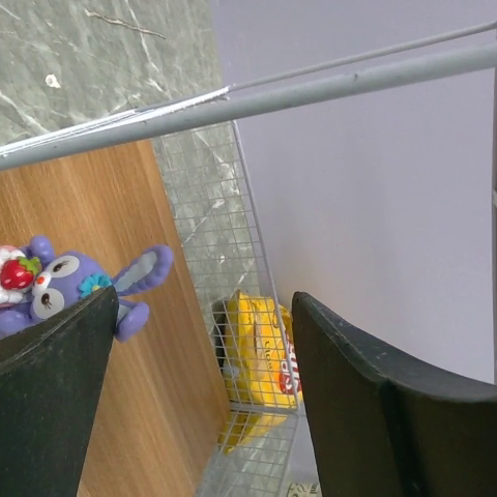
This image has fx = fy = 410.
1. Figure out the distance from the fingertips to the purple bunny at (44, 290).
I estimate 6.3 cm.
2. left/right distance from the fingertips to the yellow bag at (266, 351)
Maybe 5.7 cm right.
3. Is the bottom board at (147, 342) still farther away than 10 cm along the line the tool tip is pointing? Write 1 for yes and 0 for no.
0
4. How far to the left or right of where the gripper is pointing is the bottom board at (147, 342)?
I'd say 4.5 cm left.
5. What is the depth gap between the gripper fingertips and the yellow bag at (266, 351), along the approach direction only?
The yellow bag at (266, 351): 11.6 cm.
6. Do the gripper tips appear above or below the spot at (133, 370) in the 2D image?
The gripper tips appear above the spot at (133, 370) in the 2D image.
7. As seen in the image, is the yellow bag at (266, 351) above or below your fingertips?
The yellow bag at (266, 351) appears below the fingertips in the image.
